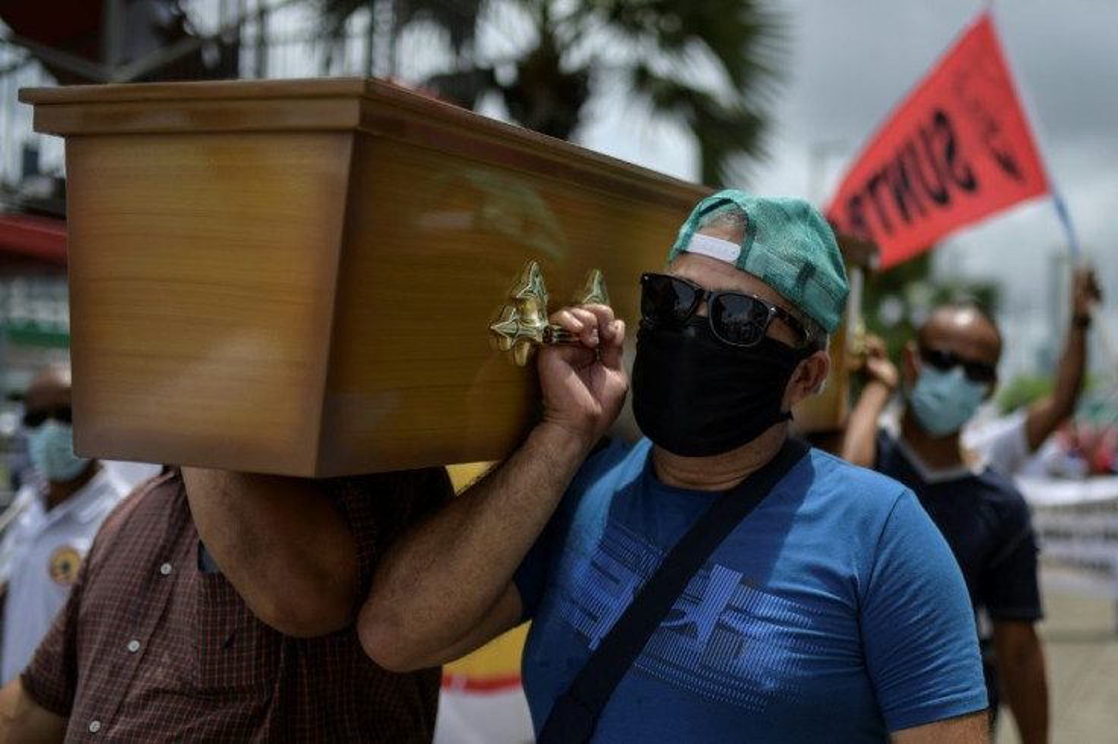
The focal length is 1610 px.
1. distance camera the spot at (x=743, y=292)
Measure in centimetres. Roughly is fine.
About 164 centimetres
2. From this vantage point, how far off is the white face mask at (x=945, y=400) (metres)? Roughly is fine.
About 2.61 metres
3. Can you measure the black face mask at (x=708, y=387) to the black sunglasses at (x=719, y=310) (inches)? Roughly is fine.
About 3 inches
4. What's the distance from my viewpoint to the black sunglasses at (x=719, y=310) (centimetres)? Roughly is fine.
About 165 centimetres
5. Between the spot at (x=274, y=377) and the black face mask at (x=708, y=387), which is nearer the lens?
The spot at (x=274, y=377)
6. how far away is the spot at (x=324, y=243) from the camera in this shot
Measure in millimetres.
About 1410 millimetres
